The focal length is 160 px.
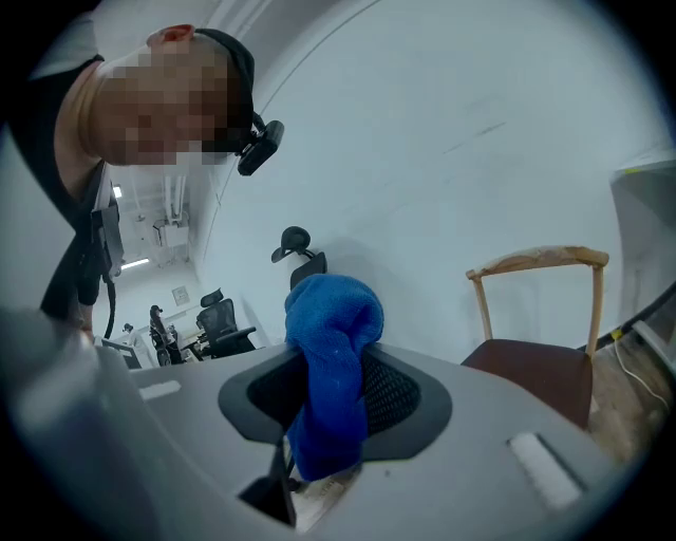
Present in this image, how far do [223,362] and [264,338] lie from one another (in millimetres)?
2193

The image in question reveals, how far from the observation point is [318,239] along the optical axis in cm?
88.8

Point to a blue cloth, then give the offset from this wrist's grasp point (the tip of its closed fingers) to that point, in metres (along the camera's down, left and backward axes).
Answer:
[333,360], offset (0.002, -0.004, 0.021)

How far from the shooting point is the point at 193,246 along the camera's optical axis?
121.19 inches

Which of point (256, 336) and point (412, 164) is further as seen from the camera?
point (256, 336)

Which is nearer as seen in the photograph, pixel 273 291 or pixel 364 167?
pixel 364 167

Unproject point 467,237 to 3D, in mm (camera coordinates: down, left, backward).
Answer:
(-108, -471, -488)

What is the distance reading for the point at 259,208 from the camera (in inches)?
44.85

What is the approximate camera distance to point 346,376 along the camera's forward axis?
0.085 m

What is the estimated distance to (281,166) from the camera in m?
0.895

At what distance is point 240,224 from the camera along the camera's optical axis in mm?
1390

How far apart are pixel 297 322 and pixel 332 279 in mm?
35

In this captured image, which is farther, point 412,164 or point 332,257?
point 332,257

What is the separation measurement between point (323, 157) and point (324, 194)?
7.62 inches

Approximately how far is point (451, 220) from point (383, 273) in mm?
361

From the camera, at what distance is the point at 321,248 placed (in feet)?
2.931

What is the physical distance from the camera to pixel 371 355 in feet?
0.276

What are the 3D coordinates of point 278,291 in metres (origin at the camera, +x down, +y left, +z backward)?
(0.206, 0.508, -1.285)
